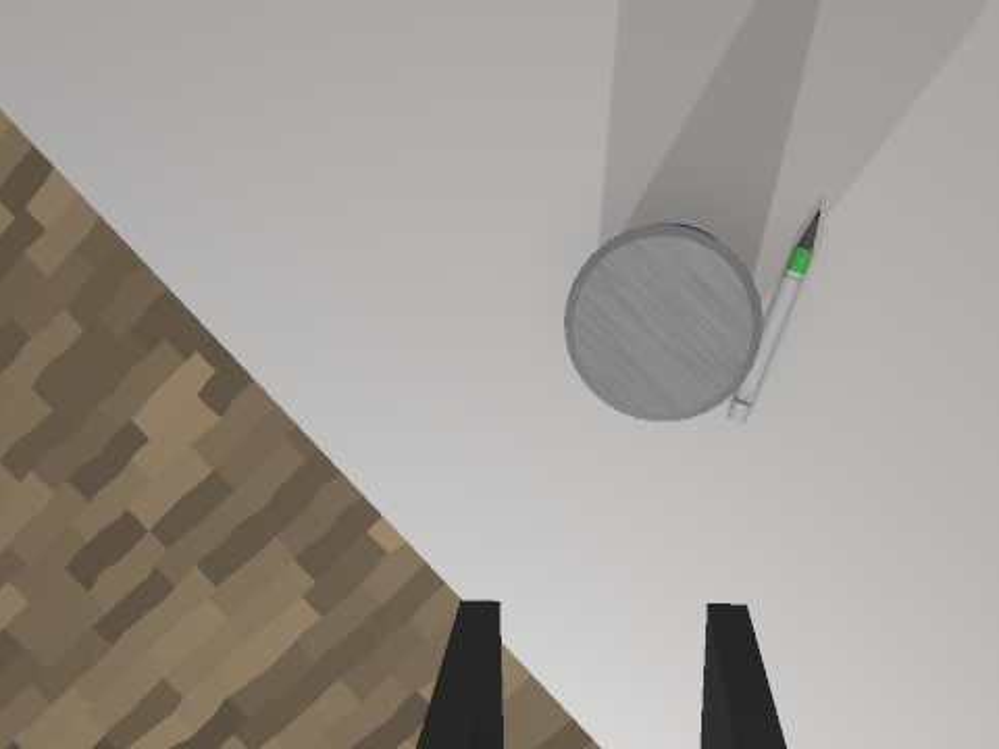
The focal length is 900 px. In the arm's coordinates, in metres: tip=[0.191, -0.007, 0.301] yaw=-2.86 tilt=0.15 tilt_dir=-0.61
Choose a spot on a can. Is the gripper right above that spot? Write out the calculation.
Can: pixel (662, 323)
Going straight down, the gripper lands at: (666, 349)
Error right in the picture ≈ -0.001 m
Error up in the picture ≈ 0.010 m
Picture right, in the arm's axes = (cos(yaw), sin(yaw)) = (cos(-2.86), sin(-2.86)) = (-0.961, -0.278)
Picture up, in the arm's axes = (-sin(yaw), cos(yaw)) = (0.278, -0.961)
Move = error right × picture right + error up × picture up = -0.001 × (-0.961, -0.278) + 0.010 × (0.278, -0.961) = (0.004, -0.009) m
Goal = tip + move = (0.191, -0.007) + (0.004, -0.009) = (0.195, -0.016) m
Distance to move = √(0.004² + (-0.009)²) = 0.010 m
Lined up (within 0.02 m)? 0.010 < 0.02, so yes
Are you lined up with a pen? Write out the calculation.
Pen: pixel (775, 321)
Going straight down, the gripper lands at: (666, 349)
Error right in the picture ≈ 0.049 m
Error up in the picture ≈ 0.000 m
Picture right, in the arm's axes = (cos(yaw), sin(yaw)) = (cos(-2.86), sin(-2.86)) = (-0.961, -0.278)
Picture up, in the arm's axes = (-sin(yaw), cos(yaw)) = (0.278, -0.961)
Move = error right × picture right + error up × picture up = 0.049 × (-0.961, -0.278) + 0.000 × (0.278, -0.961) = (-0.047, -0.014) m
Goal = tip + move = (0.191, -0.007) + (-0.047, -0.014) = (0.144, -0.021) m
Distance to move = √((-0.047)² + (-0.014)²) = 0.049 m
Lined up (within 0.02 m)? 0.049 ≥ 0.02, so no
